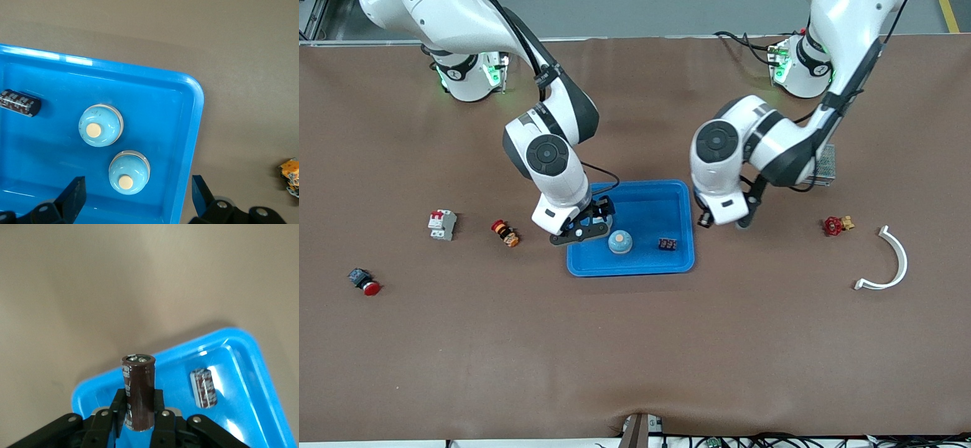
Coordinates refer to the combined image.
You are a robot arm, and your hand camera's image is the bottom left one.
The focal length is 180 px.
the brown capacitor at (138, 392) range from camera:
146 millimetres
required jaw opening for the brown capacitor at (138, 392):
23 millimetres
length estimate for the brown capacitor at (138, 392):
65 millimetres
